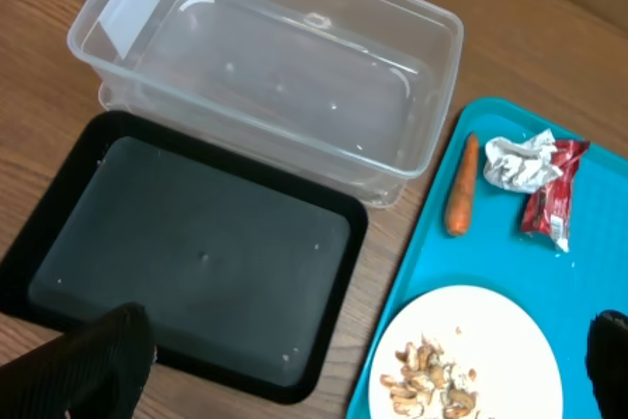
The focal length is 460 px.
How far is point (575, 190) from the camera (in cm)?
53.9
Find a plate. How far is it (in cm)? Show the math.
Pixel: (512, 322)
Edges: (375, 352), (552, 352)
Span in the image = 552 - 375 = 177 px
Physical span ≈ 17.7 cm
Depth = focal length * physical span / span in the image = 460 * 17.7 / 177 = 46.0 cm
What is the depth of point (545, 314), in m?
0.479
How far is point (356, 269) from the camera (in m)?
0.452
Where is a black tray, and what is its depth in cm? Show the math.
Pixel: (190, 250)
Edges: (37, 205), (341, 304)
Span in the image = sqrt((341 - 37)^2 + (304 - 205)^2) = 320 px
Physical span ≈ 27.5 cm
Depth = focal length * physical span / span in the image = 460 * 27.5 / 320 = 39.5 cm
